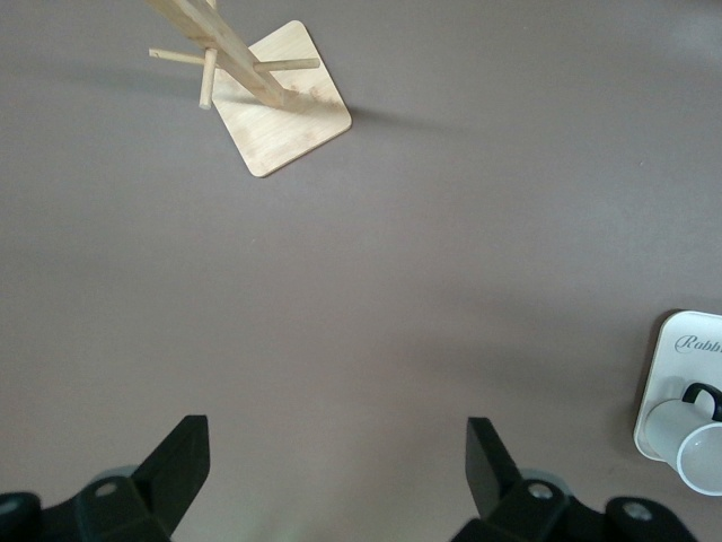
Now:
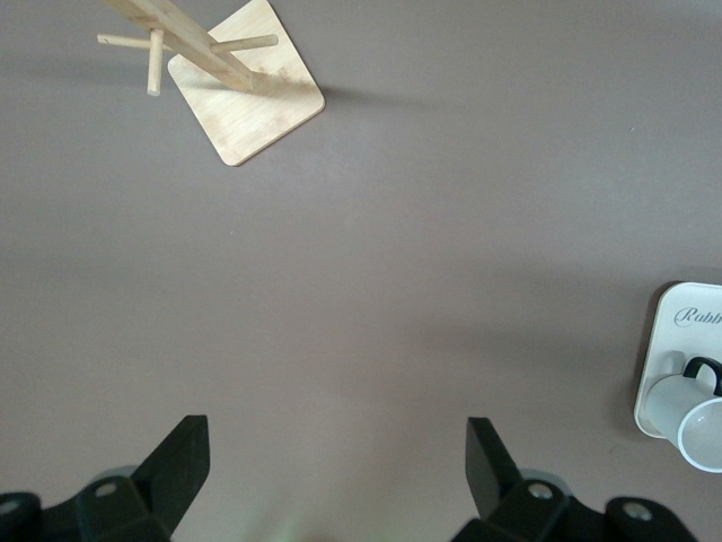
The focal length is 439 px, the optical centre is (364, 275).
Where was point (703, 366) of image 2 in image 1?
[702, 392]
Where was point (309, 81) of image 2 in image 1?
[338, 101]
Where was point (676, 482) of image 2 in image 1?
[672, 505]
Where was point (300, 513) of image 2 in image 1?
[302, 520]
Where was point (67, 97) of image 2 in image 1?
[103, 103]
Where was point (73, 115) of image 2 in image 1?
[108, 120]
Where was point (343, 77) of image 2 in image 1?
[370, 99]
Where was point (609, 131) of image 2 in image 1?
[620, 164]
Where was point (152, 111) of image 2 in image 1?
[184, 120]
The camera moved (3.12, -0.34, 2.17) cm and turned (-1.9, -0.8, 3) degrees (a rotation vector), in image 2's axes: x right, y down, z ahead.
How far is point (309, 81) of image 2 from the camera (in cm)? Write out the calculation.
Match in image 1: (338, 101)
Lens distortion: small
Without the rotation = (338, 101) rotated by (1.9, 0.8, -3) degrees = (334, 86)
Shift in x = 334 − 309 = 25 px
Pixels from centre = 334 − 364 = -30 px
Depth = (focal length × move right − pixels from centre × move ahead) ÷ shift = (439 × 3.12 − (-30) × 2.17) ÷ 25 = (1369.68 − (-65.1)) ÷ 25 = 1434.78 ÷ 25 = 57.4 cm
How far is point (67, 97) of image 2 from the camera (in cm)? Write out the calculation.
Match in image 1: (103, 103)
Lens distortion: small
Without the rotation = (103, 103) rotated by (1.9, 0.8, -3) degrees = (99, 101)
Shift in x = 99 − 67 = 32 px
Pixels from centre = 99 − 364 = -265 px
Depth = (focal length × move right − pixels from centre × move ahead) ÷ shift = (439 × 3.12 − (-265) × 2.17) ÷ 32 = (1369.68 − (-575.05)) ÷ 32 = 1944.73 ÷ 32 = 60.8 cm
